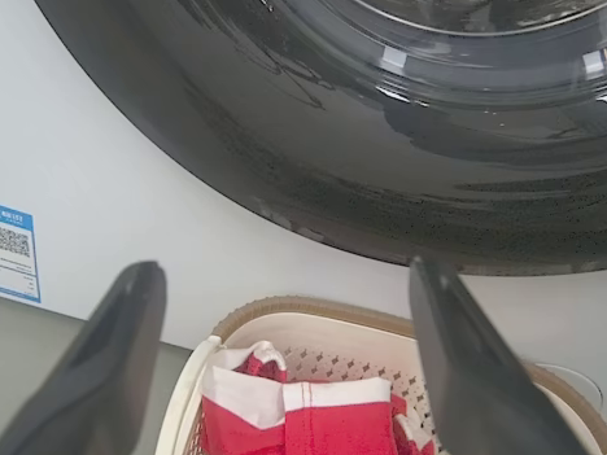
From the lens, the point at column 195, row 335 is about 20.6 inches away.
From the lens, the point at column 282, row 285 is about 18.8 inches away.
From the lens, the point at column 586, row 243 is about 14.8 inches away.
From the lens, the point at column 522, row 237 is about 15.2 inches away.
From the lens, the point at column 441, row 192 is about 15.3 inches away.
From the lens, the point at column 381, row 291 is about 18.5 inches away.
